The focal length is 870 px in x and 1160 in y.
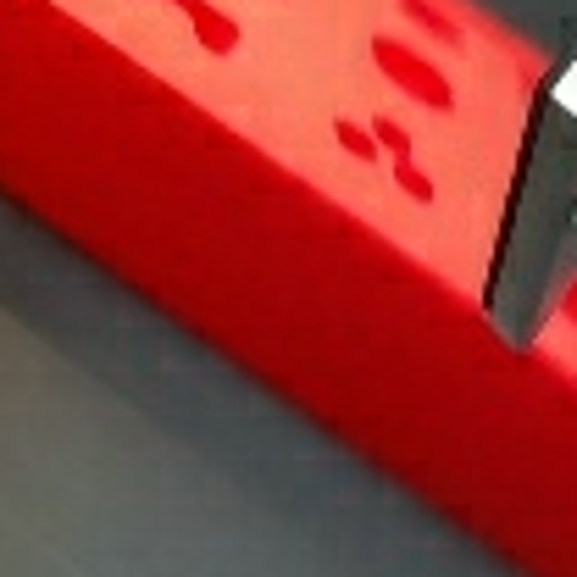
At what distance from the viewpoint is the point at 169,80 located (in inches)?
9.20

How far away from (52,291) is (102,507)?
0.191 feet

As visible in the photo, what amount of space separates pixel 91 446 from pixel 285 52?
123mm

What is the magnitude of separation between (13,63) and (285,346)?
0.098m

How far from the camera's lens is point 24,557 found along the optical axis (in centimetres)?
18.5

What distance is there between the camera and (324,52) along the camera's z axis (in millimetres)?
300

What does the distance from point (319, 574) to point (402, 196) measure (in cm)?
8.5

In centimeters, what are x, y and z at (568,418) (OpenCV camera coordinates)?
(7.6, 2.6, 23.6)

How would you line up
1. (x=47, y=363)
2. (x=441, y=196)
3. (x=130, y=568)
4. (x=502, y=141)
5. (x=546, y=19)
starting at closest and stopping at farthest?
(x=130, y=568), (x=47, y=363), (x=441, y=196), (x=502, y=141), (x=546, y=19)

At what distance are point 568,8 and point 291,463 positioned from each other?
1.136ft

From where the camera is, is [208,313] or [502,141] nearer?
[208,313]

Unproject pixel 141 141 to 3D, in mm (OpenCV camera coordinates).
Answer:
(-41, -31, 239)

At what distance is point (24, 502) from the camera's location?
0.193m

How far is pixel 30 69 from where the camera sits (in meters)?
0.240

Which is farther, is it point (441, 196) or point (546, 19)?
point (546, 19)

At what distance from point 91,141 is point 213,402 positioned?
65 mm

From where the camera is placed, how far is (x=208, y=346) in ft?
0.841

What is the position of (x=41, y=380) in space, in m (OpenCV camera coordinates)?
(-0.062, 0.017, 0.219)

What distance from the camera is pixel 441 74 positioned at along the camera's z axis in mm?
343

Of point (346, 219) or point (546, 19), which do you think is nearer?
point (346, 219)

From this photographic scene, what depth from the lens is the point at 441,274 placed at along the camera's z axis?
23.4 centimetres

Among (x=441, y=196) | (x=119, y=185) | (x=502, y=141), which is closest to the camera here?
(x=119, y=185)

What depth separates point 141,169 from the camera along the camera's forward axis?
24.2 cm
